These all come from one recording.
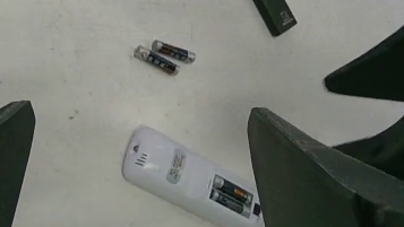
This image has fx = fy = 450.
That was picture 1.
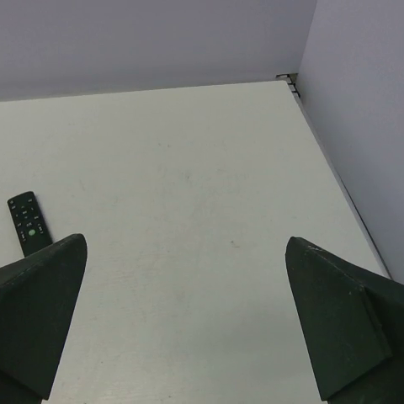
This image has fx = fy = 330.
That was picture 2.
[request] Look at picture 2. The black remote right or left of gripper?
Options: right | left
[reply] left
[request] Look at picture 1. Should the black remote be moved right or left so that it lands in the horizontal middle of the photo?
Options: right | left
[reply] left
